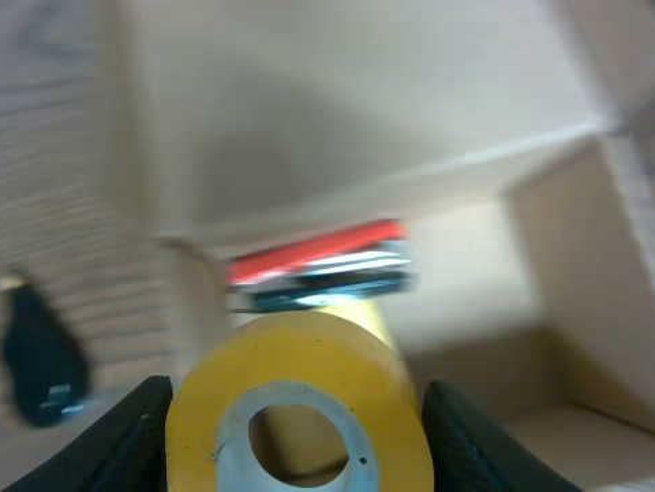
- Estimate how far from the lens pixel (168,354) is. Answer in cm. No need to be exact. Number only.
= 27
- Looking at this photo, what's the depth of pixel (562,153)? Answer in cm. No need to be exact. Number only.
= 21
- Could you estimate how far pixel (108,185) is from the camera? Answer in cm. No need to be exact. Number only.
= 28
